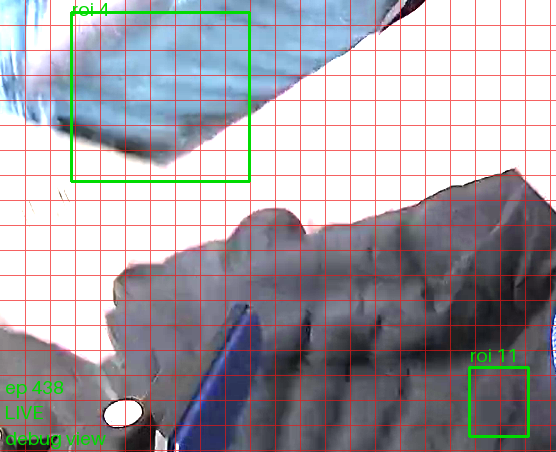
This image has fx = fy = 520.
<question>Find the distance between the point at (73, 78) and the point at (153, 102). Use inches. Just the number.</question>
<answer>10.5</answer>
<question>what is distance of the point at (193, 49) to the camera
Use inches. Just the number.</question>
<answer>47.0</answer>
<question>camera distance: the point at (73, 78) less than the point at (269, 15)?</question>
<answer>No.</answer>
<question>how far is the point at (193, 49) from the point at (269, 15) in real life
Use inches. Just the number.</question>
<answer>10.2</answer>
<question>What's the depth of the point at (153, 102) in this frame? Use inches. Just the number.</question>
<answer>60.6</answer>
